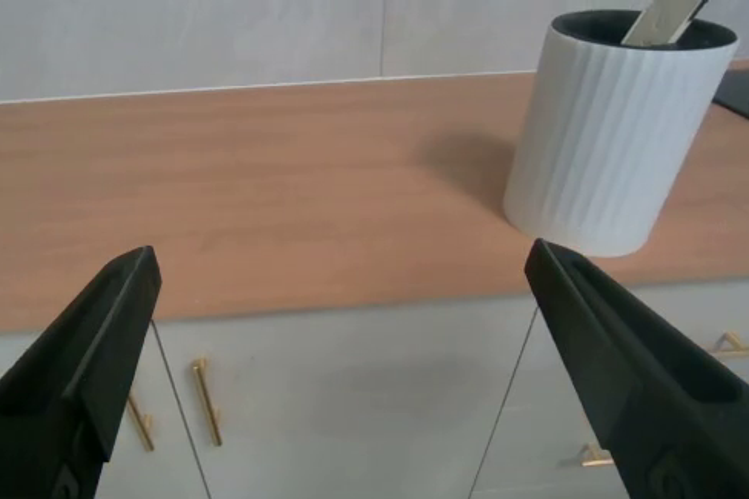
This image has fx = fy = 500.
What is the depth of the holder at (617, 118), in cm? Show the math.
Actual size ~ 14.0 cm
Endpoints: (535, 79), (688, 151)
Apparent size = sqrt((688 - 535)**2 + (151 - 79)**2) = 169 px
Distance = focal length * actual size / apparent size = 500 * 14.0 / 169 = 41.4 cm
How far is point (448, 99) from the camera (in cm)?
81.4
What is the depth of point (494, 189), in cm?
58.4
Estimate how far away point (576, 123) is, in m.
0.413
